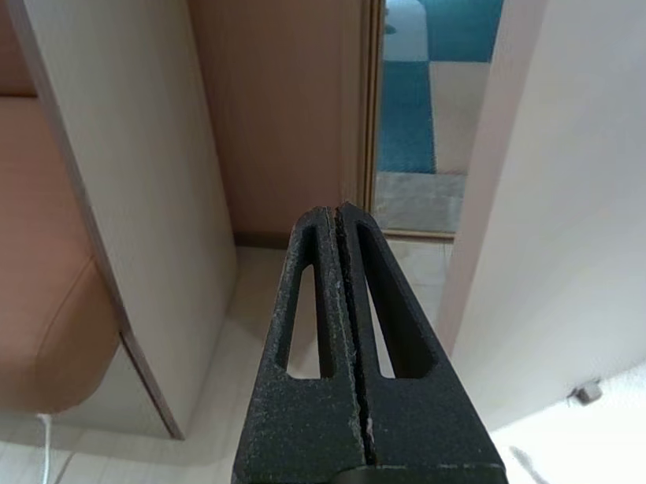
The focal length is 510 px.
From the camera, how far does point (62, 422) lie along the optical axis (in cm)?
95.3

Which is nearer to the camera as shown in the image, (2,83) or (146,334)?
(146,334)

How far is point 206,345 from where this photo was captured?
100.3cm

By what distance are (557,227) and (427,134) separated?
3.476 feet

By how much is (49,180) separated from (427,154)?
1.045m

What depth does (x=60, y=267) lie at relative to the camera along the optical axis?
63.5cm

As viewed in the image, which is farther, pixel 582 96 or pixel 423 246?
pixel 423 246

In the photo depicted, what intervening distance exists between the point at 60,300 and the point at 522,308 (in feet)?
1.861

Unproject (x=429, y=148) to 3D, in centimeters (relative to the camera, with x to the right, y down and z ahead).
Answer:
(30.8, -27.2, 152.2)

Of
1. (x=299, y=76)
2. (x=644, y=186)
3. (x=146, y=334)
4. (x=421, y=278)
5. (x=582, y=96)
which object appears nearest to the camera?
(x=582, y=96)

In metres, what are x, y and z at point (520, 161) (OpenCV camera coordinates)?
(0.173, -0.071, 0.465)

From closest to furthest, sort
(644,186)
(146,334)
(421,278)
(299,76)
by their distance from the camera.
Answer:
(644,186) < (146,334) < (299,76) < (421,278)

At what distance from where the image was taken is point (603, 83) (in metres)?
0.443

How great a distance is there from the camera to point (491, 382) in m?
0.763

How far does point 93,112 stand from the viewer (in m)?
0.588

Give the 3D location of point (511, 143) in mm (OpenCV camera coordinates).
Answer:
(162, -85, 454)

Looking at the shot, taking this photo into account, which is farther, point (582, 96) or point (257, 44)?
point (257, 44)

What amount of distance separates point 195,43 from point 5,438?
32.85 inches

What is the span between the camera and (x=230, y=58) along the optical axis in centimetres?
92.2

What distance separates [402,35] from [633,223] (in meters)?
1.559

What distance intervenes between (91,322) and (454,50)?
1673 millimetres

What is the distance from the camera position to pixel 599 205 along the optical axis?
0.561 metres

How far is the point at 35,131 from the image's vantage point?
2.721 ft
